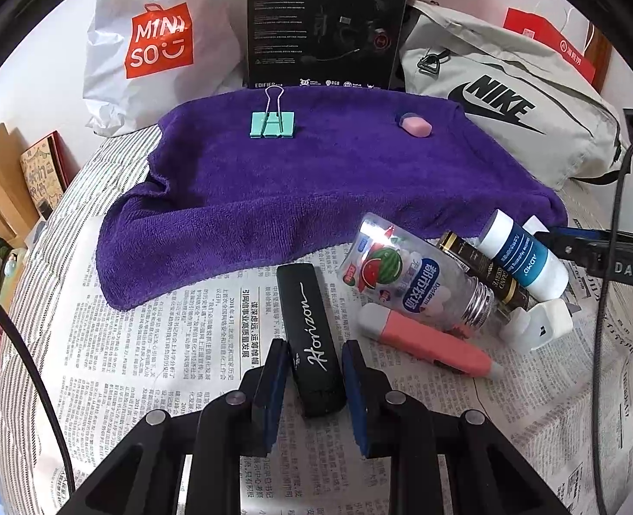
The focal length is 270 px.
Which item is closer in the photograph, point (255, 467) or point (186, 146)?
point (255, 467)

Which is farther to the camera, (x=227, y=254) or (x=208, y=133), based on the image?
(x=208, y=133)

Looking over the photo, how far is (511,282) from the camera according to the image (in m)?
0.145

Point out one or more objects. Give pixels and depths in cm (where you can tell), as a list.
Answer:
- grey Nike bag (509, 105): 24.0 cm
- clear candy bottle (408, 278)
- pink eraser (417, 126): 25.4 cm
- purple towel (309, 188)
- black case (309, 335): 11.8 cm
- white Miniso bag (154, 45)

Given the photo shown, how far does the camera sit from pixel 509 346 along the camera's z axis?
12.5 cm

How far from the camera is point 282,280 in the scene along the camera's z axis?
138mm

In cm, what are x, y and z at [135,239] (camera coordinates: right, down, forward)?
(-9.6, -1.2, 11.7)

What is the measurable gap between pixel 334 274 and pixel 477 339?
9.4 centimetres

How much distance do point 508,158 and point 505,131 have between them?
10.5cm

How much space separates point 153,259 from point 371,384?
124 millimetres

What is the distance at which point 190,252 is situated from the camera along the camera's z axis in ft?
0.434

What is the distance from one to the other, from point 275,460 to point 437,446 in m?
0.069

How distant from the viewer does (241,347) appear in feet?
0.401

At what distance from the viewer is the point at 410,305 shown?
0.401ft

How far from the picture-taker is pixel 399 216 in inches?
5.93

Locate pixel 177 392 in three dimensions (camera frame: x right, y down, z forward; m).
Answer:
(-0.068, 0.064, 0.103)

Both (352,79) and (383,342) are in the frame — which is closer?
(383,342)

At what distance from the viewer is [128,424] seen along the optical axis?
0.285 feet
